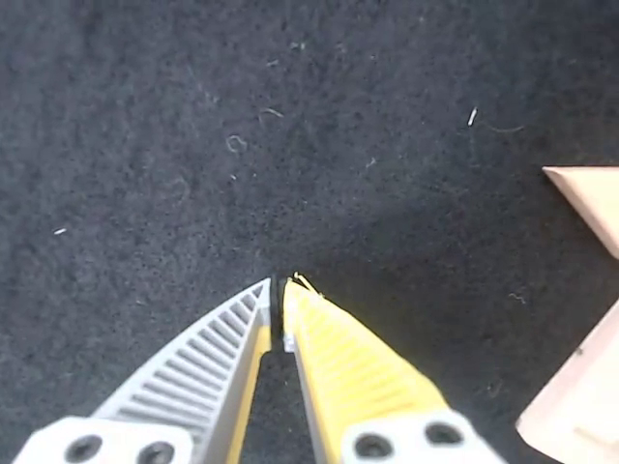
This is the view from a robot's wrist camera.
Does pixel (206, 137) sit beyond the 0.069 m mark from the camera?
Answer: yes
